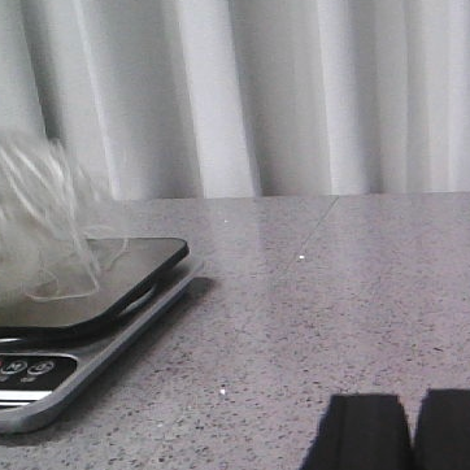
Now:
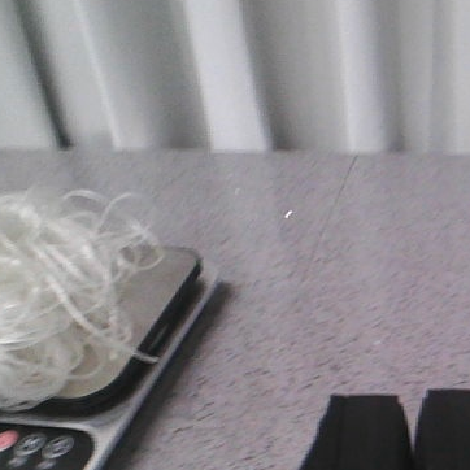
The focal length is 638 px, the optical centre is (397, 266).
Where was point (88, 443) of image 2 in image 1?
[68, 365]
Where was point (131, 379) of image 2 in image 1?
[114, 321]
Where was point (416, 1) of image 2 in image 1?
[389, 58]
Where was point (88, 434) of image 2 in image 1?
[68, 359]
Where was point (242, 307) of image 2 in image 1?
[224, 291]
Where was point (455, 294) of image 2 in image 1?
[425, 277]
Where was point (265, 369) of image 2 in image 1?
[243, 329]
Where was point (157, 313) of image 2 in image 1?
[143, 275]
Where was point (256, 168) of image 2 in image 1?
[244, 207]
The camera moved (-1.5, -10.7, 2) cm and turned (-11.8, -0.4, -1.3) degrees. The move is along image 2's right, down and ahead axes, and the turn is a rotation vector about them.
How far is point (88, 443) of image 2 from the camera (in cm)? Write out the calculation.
Match in image 1: (68, 365)
Lens distortion: small
With the camera's turn undone = (68, 365) rotated by (11.8, 0.4, 1.3) degrees = (76, 225)
Disparity in y = 225 - 443 = -218 px
Pixels from centre = 225 - 266 = -41 px
Depth = (focal length · move down - pixels from centre · move ahead) / disparity = (638 · (-10.7) - (-41) · 2) / (-218) = (-6826.6 - (-82)) / (-218) = -6744.6 / (-218) = 30.9 cm
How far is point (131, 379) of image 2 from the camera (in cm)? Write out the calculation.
Match in image 1: (114, 321)
Lens distortion: small
With the camera's turn undone = (114, 321) rotated by (11.8, 0.4, 1.3) degrees = (118, 183)
Disparity in y = 183 - 379 = -196 px
Pixels from centre = 183 - 266 = -83 px
Depth = (focal length · move down - pixels from centre · move ahead) / disparity = (638 · (-10.7) - (-83) · 2) / (-196) = (-6826.6 - (-166)) / (-196) = -6660.6 / (-196) = 34.0 cm
